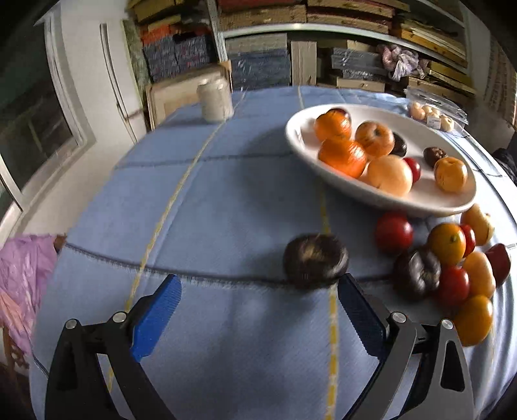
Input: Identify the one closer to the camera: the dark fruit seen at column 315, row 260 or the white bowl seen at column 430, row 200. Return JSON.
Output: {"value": "dark fruit"}
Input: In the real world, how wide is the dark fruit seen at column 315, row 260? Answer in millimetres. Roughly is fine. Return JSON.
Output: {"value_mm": 42}
